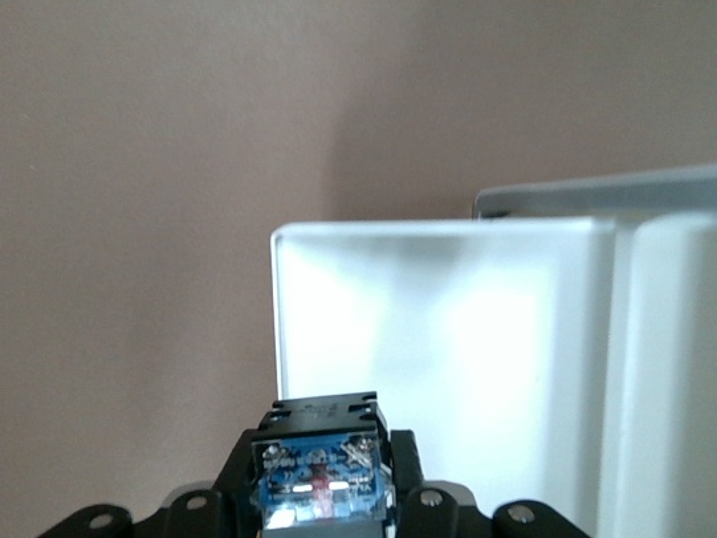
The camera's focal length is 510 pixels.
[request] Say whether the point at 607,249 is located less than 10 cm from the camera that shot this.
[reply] No.
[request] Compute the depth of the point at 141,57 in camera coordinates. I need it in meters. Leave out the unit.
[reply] 0.300
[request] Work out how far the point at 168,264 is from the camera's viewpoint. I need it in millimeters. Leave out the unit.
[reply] 319
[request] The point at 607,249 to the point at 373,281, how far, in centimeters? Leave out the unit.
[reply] 12.4
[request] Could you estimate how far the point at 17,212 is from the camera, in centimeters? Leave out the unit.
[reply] 30.4
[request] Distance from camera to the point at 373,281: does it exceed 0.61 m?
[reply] No.
